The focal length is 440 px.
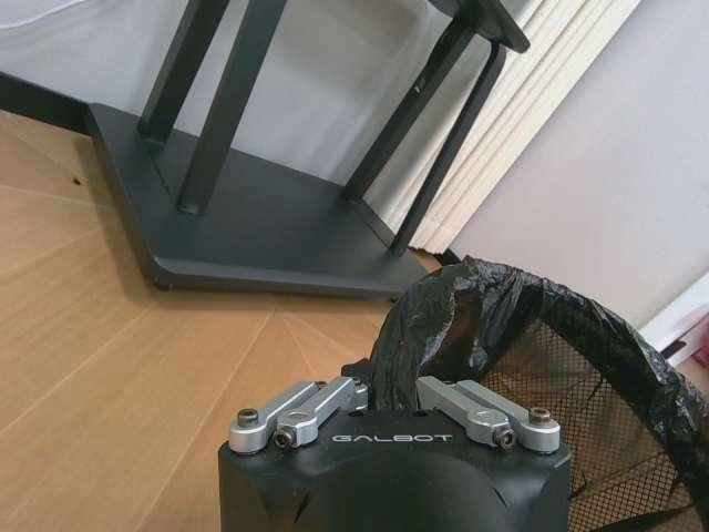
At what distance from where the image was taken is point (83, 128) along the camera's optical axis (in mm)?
805

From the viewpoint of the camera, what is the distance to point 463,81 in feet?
3.487

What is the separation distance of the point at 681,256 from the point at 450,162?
0.639 metres

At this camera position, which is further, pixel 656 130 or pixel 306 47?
pixel 656 130

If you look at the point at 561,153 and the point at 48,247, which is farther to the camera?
the point at 561,153

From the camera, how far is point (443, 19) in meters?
1.046

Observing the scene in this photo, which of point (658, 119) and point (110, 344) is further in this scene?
point (658, 119)

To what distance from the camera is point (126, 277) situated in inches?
23.61

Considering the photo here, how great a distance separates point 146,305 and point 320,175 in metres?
0.706

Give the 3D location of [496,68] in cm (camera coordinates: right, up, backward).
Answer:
(29.5, 42.3, -90.0)

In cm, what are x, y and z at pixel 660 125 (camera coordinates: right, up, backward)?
(79.5, 38.0, -112.0)

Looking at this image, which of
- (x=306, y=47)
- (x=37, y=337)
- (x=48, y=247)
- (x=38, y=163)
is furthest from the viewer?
(x=306, y=47)

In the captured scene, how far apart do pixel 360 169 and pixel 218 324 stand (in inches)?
25.01

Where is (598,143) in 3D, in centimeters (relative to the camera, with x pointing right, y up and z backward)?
(68.4, 36.0, -121.2)

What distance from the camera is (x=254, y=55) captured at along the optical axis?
58.4 centimetres

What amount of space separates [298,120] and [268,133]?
8.0 cm

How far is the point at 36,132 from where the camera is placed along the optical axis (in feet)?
2.405

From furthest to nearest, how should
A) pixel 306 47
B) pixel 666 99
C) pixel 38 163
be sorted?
pixel 666 99 > pixel 306 47 > pixel 38 163

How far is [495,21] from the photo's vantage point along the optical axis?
77.0 centimetres

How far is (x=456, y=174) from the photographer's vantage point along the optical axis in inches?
48.74

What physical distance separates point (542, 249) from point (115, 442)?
120.4 centimetres

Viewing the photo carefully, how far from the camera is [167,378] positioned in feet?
1.683

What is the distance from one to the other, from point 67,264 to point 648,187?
50.81 inches
